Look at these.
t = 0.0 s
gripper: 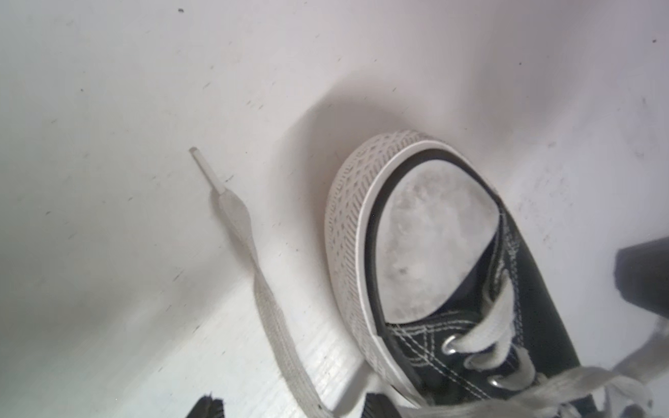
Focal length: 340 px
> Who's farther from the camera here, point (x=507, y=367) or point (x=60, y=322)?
Point (x=507, y=367)
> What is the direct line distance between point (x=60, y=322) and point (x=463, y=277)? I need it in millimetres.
143 mm
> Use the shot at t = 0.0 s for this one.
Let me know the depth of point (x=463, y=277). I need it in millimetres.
132 mm
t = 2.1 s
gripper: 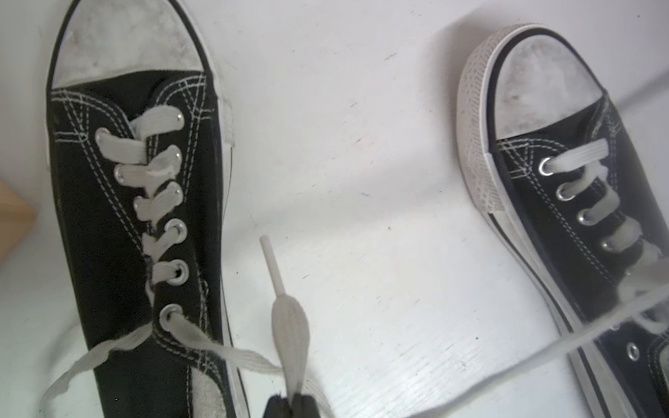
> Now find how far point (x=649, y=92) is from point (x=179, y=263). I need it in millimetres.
305 mm
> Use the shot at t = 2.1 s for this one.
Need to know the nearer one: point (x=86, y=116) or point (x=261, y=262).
Point (x=86, y=116)
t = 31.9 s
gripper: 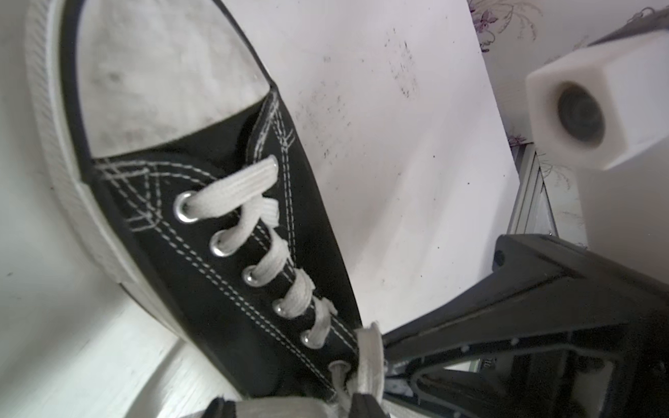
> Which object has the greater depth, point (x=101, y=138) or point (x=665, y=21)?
Point (x=665, y=21)
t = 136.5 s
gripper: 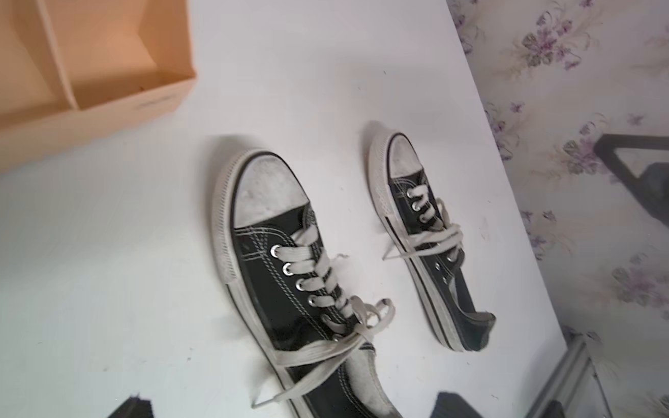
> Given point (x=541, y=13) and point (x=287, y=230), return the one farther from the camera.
Point (x=541, y=13)
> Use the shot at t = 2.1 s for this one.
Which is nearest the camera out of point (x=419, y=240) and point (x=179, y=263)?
Point (x=179, y=263)
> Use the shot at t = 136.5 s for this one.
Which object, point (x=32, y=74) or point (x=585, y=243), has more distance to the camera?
Point (x=585, y=243)
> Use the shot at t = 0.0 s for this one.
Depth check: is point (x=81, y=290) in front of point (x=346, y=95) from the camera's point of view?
Yes
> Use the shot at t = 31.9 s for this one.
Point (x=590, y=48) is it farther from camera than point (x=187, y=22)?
Yes
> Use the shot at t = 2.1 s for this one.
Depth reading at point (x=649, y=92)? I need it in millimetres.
250 mm
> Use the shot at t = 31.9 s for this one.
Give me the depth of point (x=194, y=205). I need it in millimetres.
95 mm
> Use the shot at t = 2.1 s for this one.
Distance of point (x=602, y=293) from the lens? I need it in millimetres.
193 mm
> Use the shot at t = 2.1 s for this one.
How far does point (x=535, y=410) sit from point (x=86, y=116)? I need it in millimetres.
286 mm
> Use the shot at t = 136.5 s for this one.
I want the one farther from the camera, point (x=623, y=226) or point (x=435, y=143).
Point (x=623, y=226)
